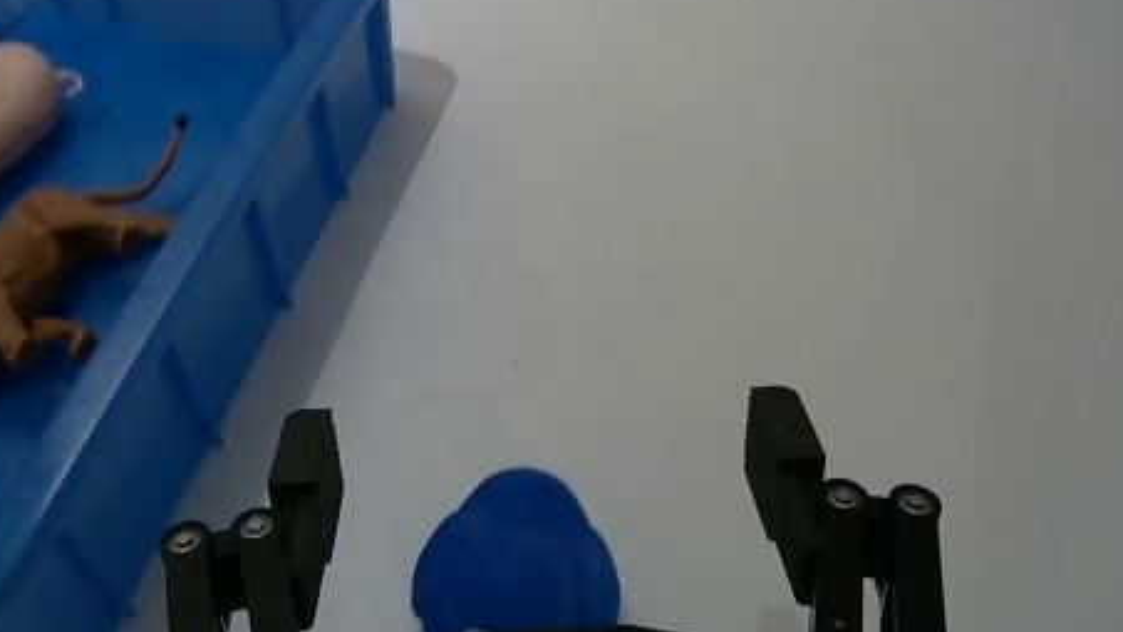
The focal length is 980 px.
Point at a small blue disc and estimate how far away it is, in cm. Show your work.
Position in the image: (519, 561)
Edge pixels: (417, 564), (604, 542)
Size in the image = sqrt((604 - 417)^2 + (564 - 542)^2) = 188 px
True size: about 4.3 cm
Depth = focal length * true size / size in the image = 980 * 4.3 / 188 = 22.4 cm
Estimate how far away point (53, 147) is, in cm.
33.3
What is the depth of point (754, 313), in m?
0.296
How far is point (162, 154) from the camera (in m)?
0.334
